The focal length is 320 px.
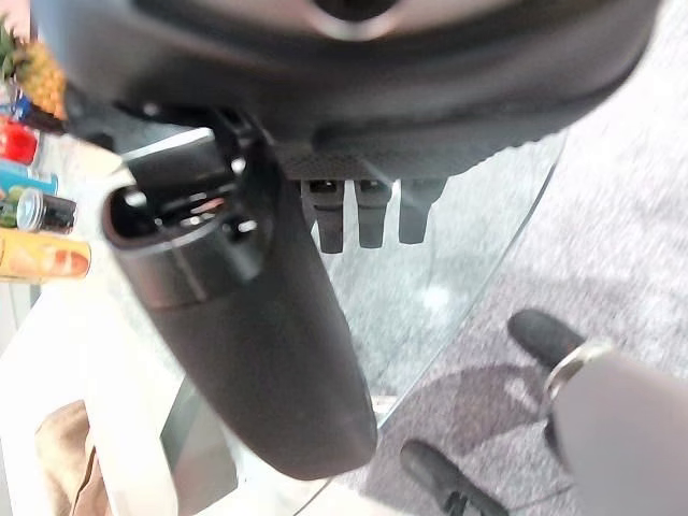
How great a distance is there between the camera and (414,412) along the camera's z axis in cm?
61.7

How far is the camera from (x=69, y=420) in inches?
15.60

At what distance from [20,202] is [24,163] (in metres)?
0.18

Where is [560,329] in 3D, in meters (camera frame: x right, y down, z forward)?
(0.351, 0.100, 0.527)

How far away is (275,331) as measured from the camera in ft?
0.22

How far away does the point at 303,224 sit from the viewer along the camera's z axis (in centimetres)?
7.2

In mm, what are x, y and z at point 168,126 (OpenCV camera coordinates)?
(-28, -22, 52)

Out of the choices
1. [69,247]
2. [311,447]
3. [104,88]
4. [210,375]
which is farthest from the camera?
[69,247]

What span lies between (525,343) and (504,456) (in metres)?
0.20

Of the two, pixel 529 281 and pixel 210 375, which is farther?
pixel 529 281

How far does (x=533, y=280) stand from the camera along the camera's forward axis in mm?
567

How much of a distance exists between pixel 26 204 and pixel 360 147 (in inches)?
26.06

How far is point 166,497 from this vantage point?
352mm

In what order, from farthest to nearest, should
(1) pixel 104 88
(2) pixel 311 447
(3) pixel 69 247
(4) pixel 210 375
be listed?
1. (3) pixel 69 247
2. (2) pixel 311 447
3. (4) pixel 210 375
4. (1) pixel 104 88

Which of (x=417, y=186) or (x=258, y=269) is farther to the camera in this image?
(x=417, y=186)

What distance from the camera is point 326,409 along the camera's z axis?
0.08m

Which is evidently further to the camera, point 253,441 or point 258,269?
point 253,441

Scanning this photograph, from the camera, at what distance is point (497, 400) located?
22.28 inches

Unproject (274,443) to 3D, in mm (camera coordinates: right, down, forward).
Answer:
(-18, 46, 85)

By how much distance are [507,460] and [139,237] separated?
2.227ft

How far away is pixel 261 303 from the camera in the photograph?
63mm

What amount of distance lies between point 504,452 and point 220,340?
2.134 ft

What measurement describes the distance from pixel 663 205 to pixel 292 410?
26.49 inches
